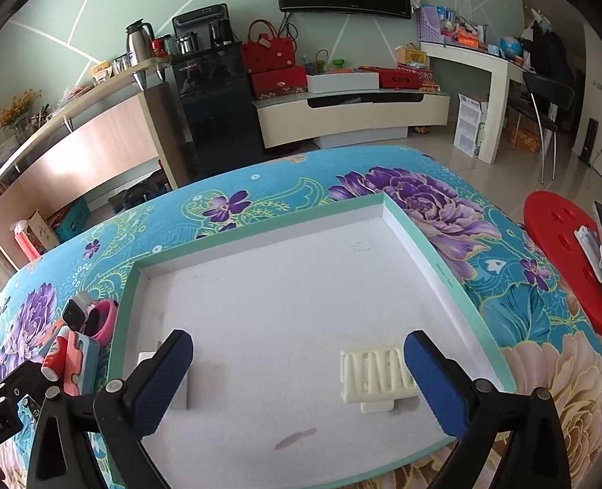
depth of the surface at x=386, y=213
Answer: About 0.26m
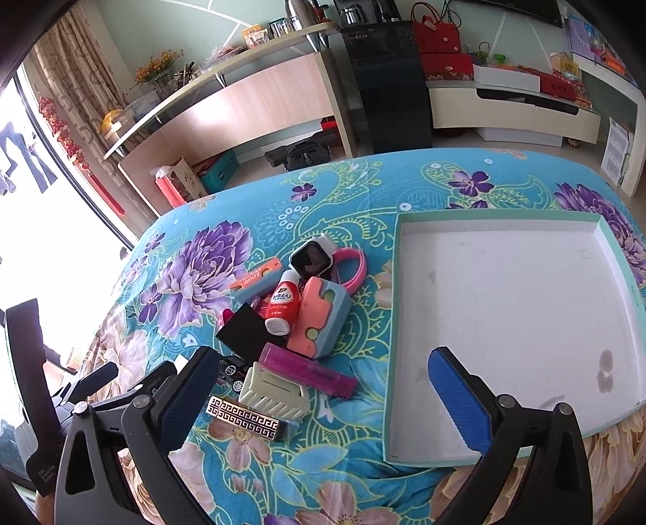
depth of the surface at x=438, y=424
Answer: About 0.15m
